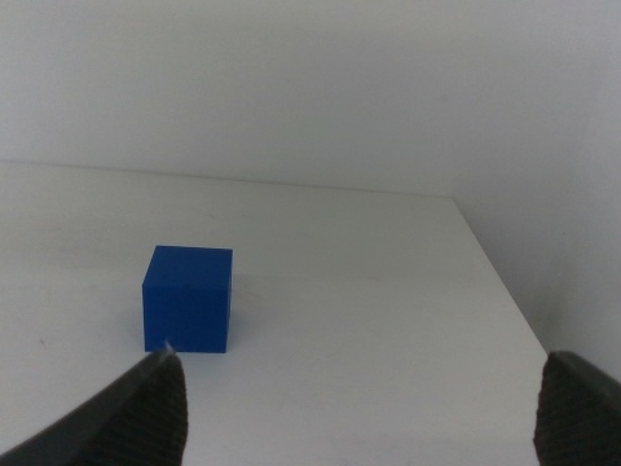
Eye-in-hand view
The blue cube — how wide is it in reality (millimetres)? approx. 53 millimetres
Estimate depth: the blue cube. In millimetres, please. approx. 363 millimetres
